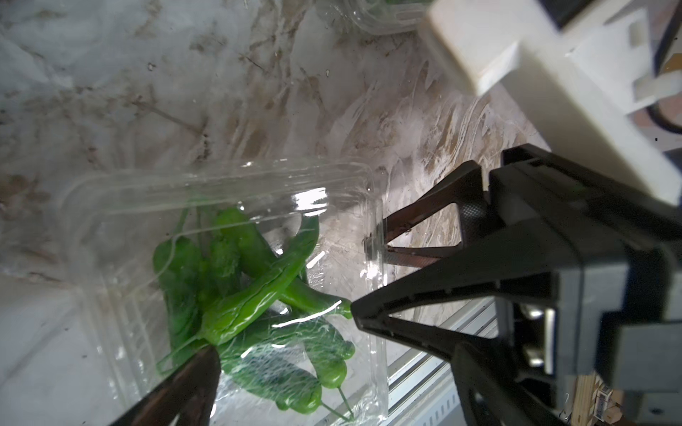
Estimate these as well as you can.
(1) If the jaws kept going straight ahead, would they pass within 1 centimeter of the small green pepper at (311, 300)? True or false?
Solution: False
